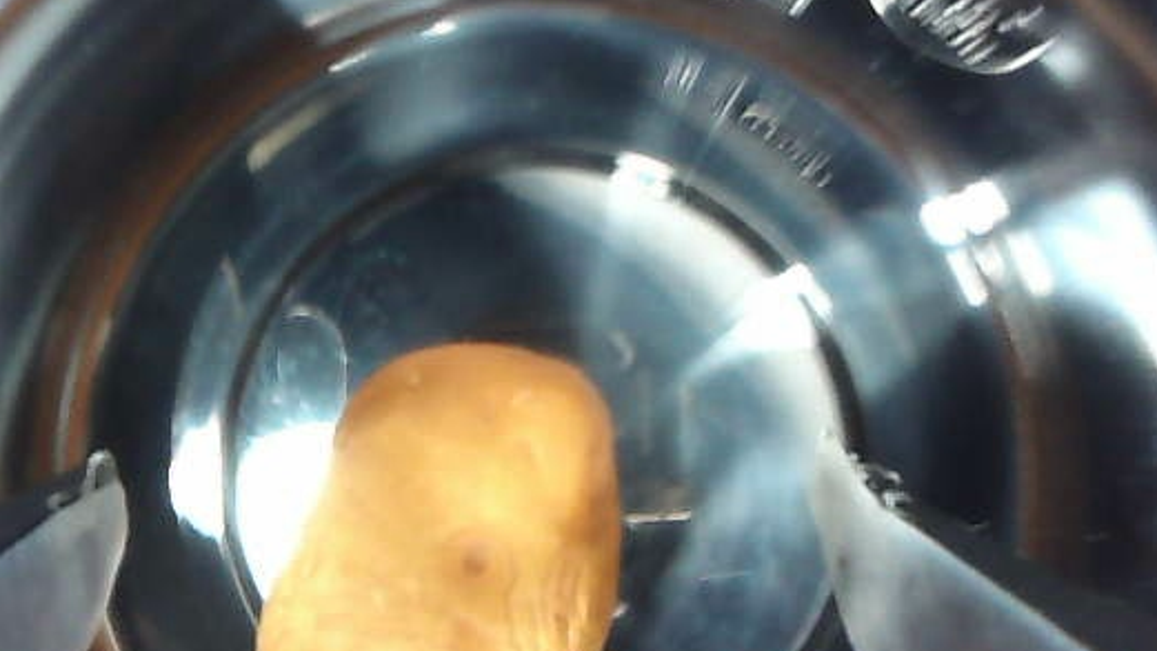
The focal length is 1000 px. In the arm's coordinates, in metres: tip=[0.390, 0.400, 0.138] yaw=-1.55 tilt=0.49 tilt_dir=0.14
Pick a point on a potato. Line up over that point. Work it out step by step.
Potato: pixel (449, 585)
Spot straight below the gripper: (480, 477)
Gap right in the picture ~ -0.004 m
Gap up in the picture ~ -0.015 m
Picture right, in the arm's axes = (cos(yaw), sin(yaw)) = (cos(-1.55), sin(-1.55)) = (0.021, -1.000)
Picture up, in the arm's axes = (-sin(yaw), cos(yaw)) = (1.000, 0.021)
Move = gap right * picture right + gap up * picture up = -0.004 * (0.021, -1.000) + (-0.015) * (1.000, 0.021) = (-0.015, 0.004) m
Target = tip + move = (0.390, 0.400) + (-0.015, 0.004) = (0.375, 0.404) m
Length of the move = sqrt((-0.015)**2 + 0.004**2) = 0.016 m
Lined up before the move (within 0.02 m)? 0.016 < 0.02, so yes
